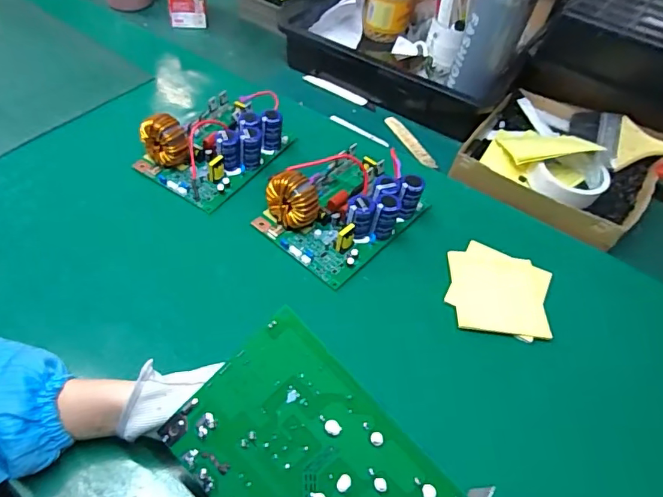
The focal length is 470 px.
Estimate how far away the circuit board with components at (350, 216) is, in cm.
57.5
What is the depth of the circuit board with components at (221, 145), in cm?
64.8
